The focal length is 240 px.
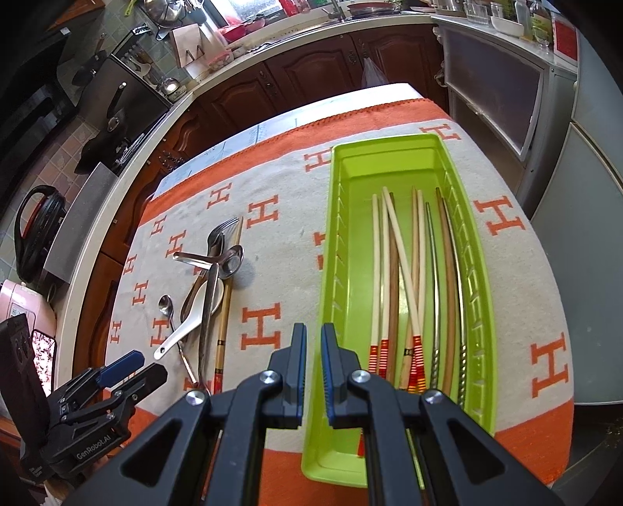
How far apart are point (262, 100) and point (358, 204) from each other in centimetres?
94.2

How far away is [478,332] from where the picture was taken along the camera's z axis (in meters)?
0.13

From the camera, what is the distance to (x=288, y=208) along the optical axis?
0.28m

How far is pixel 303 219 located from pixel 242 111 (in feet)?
3.14

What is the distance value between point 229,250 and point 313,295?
11.8 centimetres

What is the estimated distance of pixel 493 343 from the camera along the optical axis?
0.11 meters

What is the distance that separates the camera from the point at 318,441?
0.430 ft

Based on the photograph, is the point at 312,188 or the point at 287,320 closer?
the point at 287,320

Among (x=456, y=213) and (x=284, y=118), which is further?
(x=284, y=118)

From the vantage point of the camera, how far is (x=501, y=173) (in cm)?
57.5

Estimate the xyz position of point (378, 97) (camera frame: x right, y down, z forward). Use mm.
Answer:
(122, -316, 345)

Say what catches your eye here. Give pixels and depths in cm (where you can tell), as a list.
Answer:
- grey fridge [584,272]
- green tray [331,249]: 18.4 cm

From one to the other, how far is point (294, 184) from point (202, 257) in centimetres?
15.2

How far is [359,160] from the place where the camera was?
24.2cm

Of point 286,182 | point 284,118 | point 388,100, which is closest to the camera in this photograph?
point 286,182

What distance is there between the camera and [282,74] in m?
0.74

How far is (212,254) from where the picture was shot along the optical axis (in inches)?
11.11

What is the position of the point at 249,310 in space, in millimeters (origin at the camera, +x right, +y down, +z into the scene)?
(-65, 44, 239)
